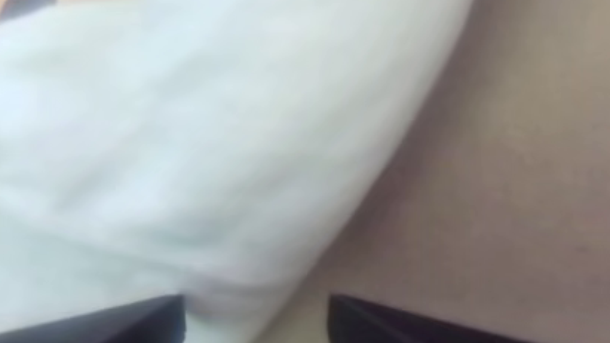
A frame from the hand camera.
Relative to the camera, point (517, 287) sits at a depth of 116 millimetres.
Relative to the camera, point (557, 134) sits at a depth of 103 millimetres.
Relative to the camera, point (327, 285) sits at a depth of 129 millimetres.
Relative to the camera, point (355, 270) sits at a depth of 126 millimetres.
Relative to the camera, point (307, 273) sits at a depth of 127 millimetres.
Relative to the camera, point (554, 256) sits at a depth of 111 millimetres.
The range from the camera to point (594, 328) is 114 millimetres.
